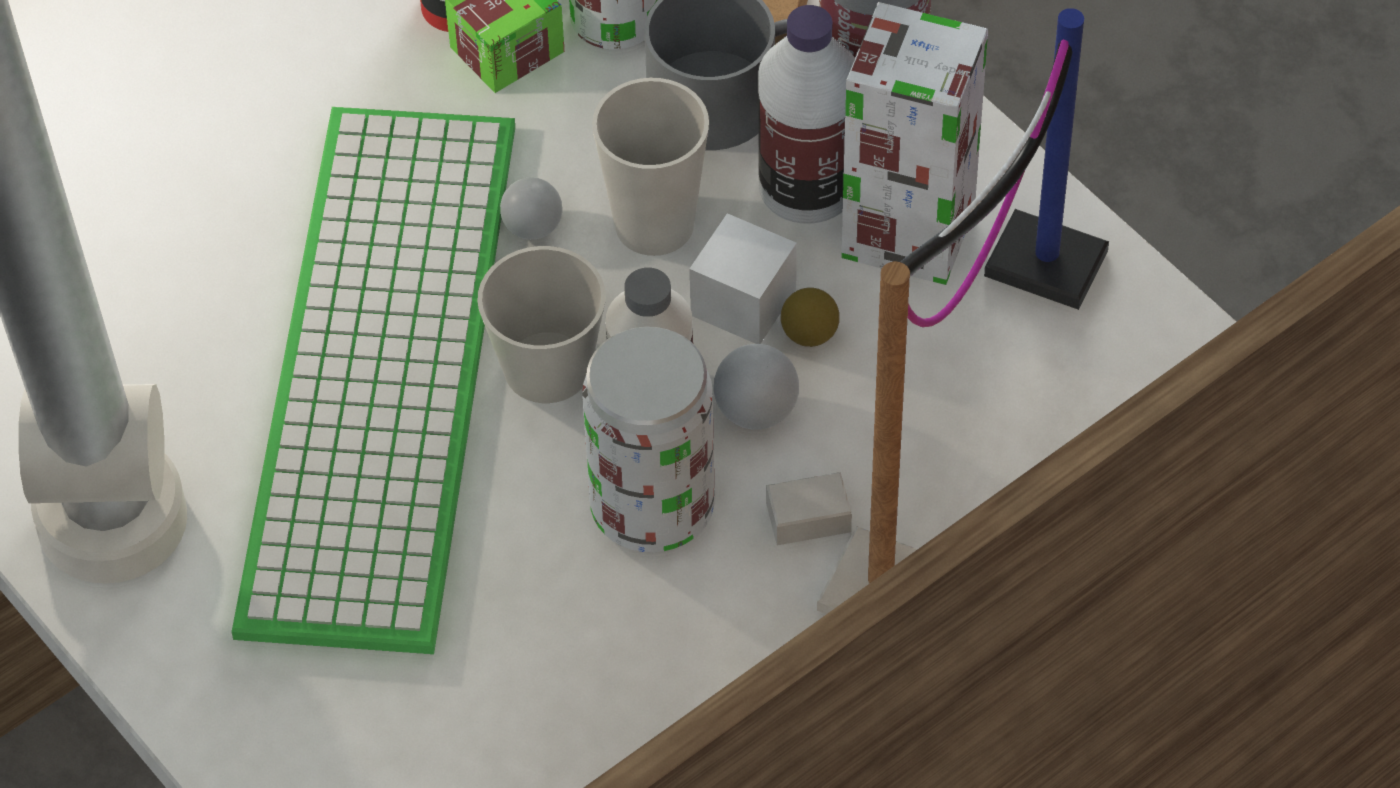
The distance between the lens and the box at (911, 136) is 2.46 m.
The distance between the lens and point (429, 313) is 2.55 m.
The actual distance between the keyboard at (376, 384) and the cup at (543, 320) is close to 0.12 m.
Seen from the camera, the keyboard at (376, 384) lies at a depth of 2.52 m.
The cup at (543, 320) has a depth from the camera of 2.55 m.
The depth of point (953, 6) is 3.95 m.
